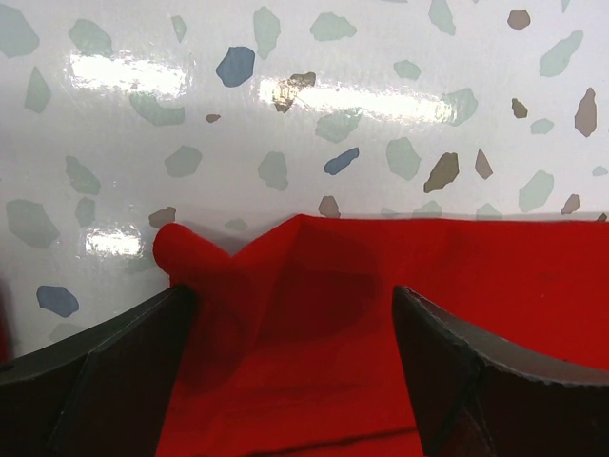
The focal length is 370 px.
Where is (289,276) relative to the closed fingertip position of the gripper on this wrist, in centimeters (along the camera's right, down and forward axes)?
(0.0, -0.6, 0.5)

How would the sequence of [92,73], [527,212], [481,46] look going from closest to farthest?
1. [92,73]
2. [481,46]
3. [527,212]

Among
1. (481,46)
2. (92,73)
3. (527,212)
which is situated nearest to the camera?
(92,73)

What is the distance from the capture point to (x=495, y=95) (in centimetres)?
15.7

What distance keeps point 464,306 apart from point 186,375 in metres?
0.128

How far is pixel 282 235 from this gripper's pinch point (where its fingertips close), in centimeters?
2.3

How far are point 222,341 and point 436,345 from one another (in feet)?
0.307

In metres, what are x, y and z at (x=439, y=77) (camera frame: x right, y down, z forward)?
(0.053, -0.063, 0.151)

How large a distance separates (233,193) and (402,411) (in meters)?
0.128

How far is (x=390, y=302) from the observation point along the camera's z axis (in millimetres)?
162

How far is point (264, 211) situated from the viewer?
0.495ft

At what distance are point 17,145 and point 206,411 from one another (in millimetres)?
128

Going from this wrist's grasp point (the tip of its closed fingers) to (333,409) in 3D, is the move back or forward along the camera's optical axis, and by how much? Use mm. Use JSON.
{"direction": "forward", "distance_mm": 22}

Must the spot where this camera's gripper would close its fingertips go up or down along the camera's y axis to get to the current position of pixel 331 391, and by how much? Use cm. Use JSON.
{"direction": "down", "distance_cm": 4.8}

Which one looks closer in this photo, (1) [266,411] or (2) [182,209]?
(2) [182,209]

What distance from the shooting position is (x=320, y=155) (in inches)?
5.89

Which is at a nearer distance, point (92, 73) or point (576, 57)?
point (92, 73)

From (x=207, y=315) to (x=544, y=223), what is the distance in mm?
160

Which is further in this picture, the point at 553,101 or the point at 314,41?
the point at 553,101

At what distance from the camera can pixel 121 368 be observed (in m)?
0.091

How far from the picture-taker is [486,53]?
5.97 inches

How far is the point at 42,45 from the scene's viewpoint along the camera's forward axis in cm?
12.3

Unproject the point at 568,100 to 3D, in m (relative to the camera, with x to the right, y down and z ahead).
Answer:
(0.115, -0.059, 0.164)

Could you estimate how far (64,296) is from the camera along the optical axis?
145 millimetres

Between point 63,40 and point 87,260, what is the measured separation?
78 millimetres

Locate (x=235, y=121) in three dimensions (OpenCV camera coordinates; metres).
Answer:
(-0.028, -0.042, 0.140)

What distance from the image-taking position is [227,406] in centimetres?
16.3
